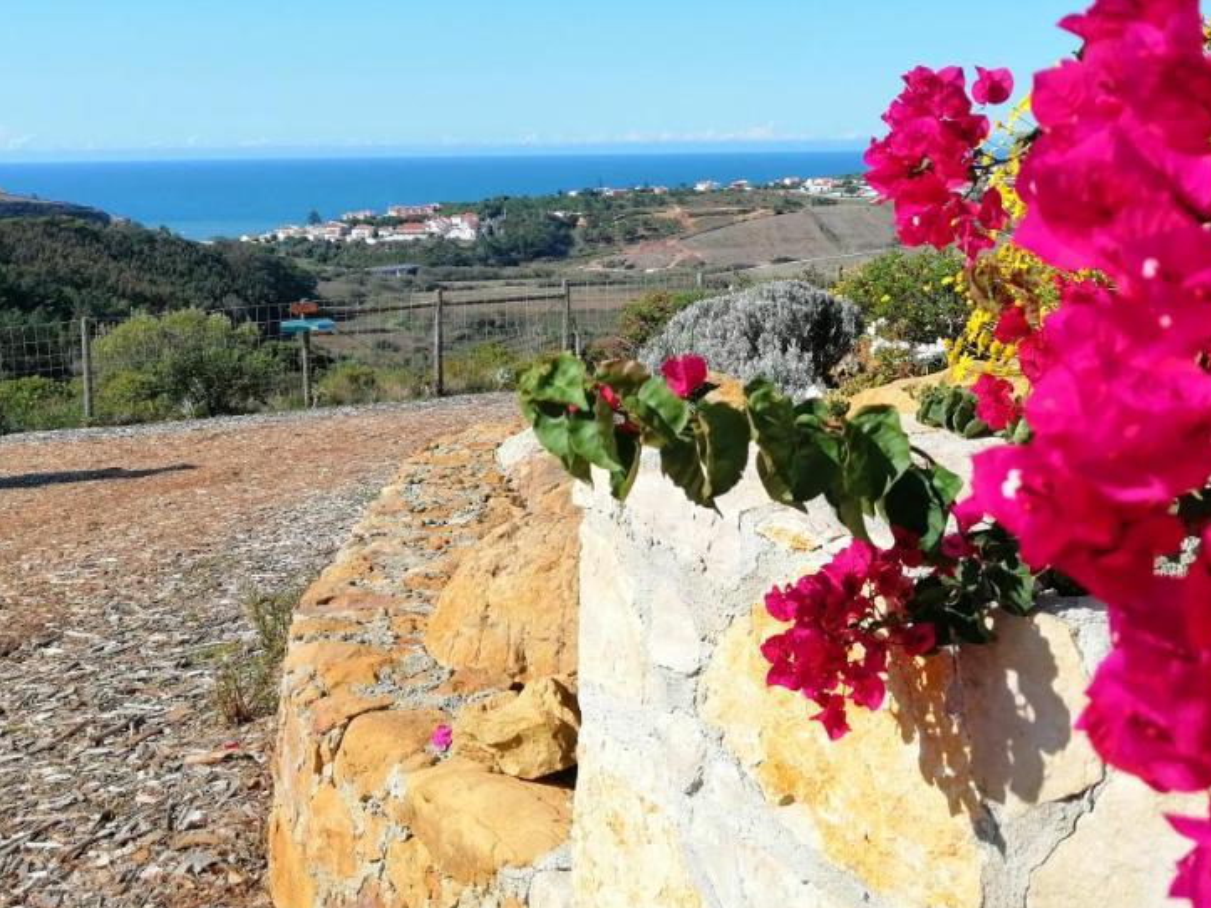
**Question:** Find the depth of the yellow sandstone rock seen at (851,776). Round it.
**Answer:** Looks like 6 feet.

**Question:** Am I right that the yellow sandstone rock seen at (851,776) is wider than 2 feet? Answer yes or no.
**Answer:** No.

